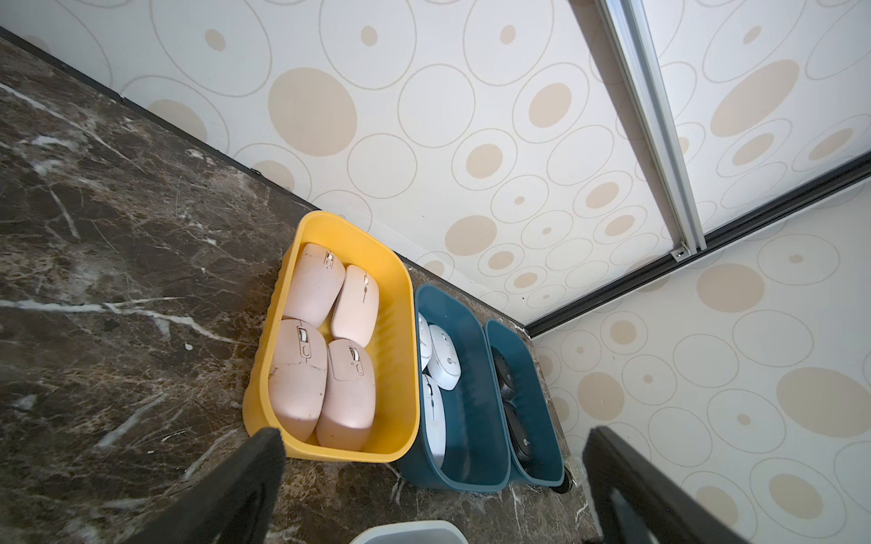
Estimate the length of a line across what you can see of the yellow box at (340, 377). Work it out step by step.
Physical size ≈ 25.0 cm
Opposite edges: (318, 460), (378, 241)
Apparent size = √((378 − 318)² + (460 − 241)²) = 227 px
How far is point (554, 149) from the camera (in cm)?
47.8
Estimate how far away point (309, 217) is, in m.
0.337
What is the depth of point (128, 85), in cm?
33.0
